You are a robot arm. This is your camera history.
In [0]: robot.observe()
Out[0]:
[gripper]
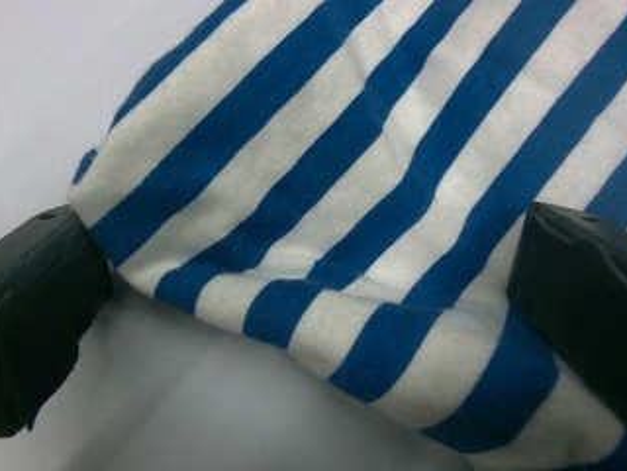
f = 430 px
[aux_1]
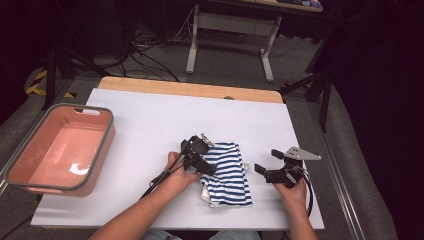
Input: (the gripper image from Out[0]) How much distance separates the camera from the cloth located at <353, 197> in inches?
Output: approx. 3.5in
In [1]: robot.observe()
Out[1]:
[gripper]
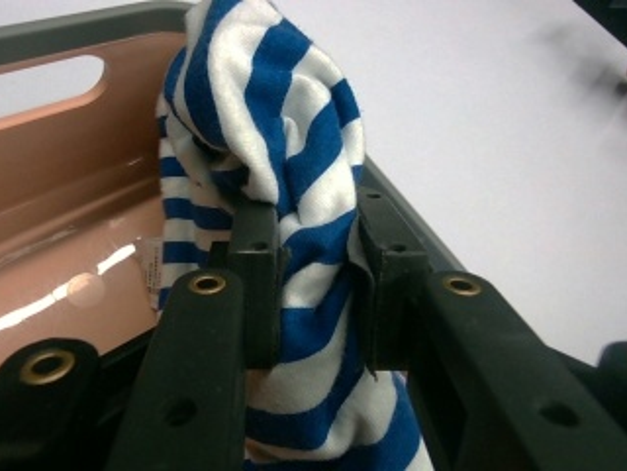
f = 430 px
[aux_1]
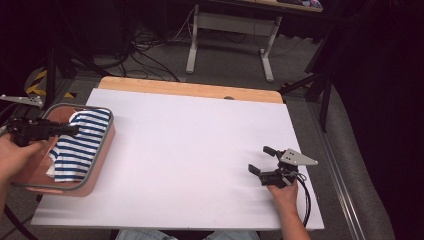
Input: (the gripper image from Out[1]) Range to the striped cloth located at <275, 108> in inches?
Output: approx. 4.1in
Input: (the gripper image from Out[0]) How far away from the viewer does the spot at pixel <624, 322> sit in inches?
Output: approx. 2.6in
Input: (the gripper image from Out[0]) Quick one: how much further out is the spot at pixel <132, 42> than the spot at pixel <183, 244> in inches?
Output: approx. 1.3in
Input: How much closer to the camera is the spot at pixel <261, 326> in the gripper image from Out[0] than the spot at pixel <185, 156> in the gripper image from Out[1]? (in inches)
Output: 1.5in
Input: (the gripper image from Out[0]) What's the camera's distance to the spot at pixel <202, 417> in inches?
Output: approx. 3.4in
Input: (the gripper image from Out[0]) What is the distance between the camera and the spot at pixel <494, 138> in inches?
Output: approx. 3.8in
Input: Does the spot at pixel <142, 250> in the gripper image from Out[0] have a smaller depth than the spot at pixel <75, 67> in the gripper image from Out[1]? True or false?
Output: true
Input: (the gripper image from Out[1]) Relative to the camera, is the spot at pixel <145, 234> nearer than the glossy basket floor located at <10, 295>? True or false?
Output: false
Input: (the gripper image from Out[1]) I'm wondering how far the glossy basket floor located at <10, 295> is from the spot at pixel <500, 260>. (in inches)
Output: approx. 11.8in
